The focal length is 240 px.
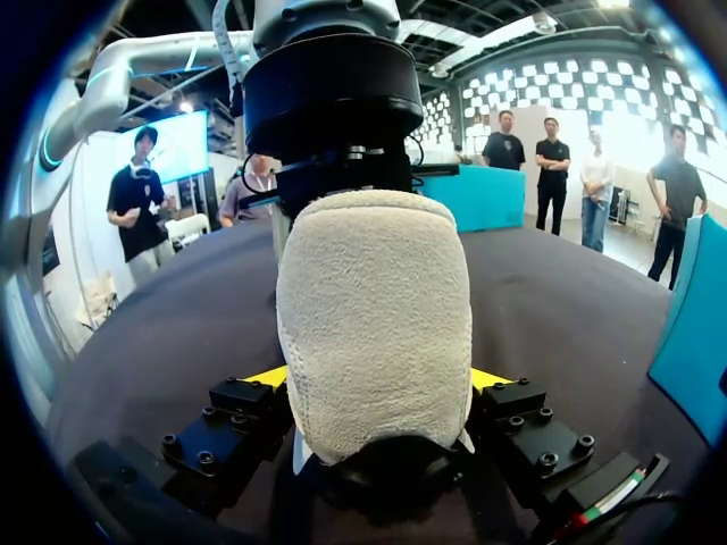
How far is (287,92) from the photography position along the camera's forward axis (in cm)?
6.4

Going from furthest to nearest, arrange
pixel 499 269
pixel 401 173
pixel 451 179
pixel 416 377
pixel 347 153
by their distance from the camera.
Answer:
pixel 451 179 > pixel 499 269 > pixel 401 173 > pixel 347 153 > pixel 416 377

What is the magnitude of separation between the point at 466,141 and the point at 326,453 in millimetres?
6212

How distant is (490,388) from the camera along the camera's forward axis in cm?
7.8

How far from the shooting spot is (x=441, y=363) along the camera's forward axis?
2.55 inches

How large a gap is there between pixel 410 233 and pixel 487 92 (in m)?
6.151

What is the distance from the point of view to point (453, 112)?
4709 millimetres

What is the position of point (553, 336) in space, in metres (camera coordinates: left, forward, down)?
(-0.154, 0.166, 0.051)

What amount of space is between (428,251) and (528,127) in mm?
5242

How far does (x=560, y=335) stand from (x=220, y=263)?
0.530 metres

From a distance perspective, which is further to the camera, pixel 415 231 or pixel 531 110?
pixel 531 110

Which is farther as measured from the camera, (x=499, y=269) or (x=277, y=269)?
(x=277, y=269)

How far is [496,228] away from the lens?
495 mm

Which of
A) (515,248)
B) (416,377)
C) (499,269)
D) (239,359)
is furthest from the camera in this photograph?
(515,248)

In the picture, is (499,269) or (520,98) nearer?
(499,269)

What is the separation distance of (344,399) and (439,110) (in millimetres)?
6821

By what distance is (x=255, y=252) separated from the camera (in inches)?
17.32

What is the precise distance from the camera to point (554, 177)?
1.955m

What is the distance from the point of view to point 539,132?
3.110 m

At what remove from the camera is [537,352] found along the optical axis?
0.502 ft

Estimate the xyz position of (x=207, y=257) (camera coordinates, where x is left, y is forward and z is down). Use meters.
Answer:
(0.399, 0.450, -0.051)

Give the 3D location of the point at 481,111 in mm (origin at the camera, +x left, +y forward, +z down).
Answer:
(-2352, 4155, -3868)

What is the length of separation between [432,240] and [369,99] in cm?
5.7
